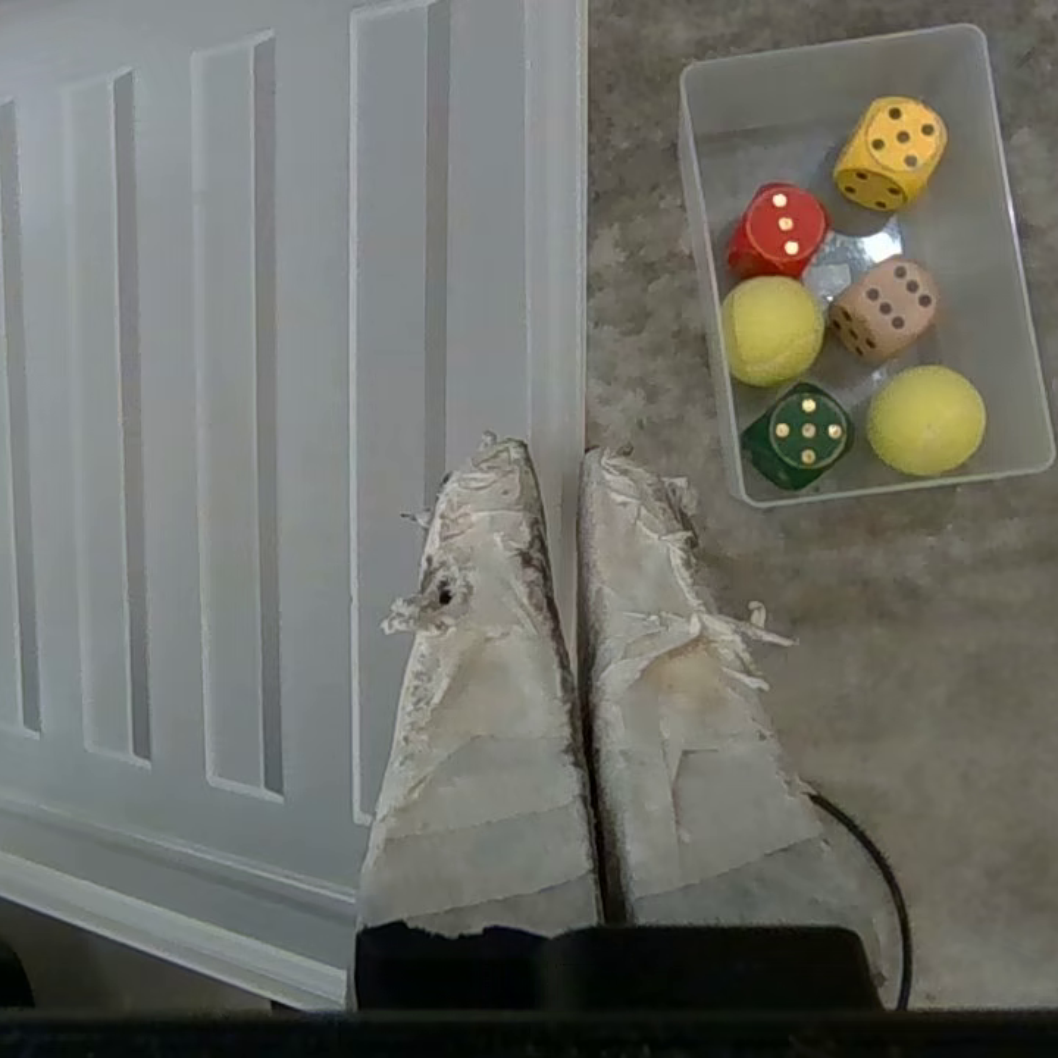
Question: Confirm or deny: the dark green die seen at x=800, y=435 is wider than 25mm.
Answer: Yep

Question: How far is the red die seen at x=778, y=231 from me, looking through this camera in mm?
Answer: 572mm

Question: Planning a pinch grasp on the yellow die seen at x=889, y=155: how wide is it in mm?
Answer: 53mm

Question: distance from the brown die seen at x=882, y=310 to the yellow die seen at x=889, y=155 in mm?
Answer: 95mm

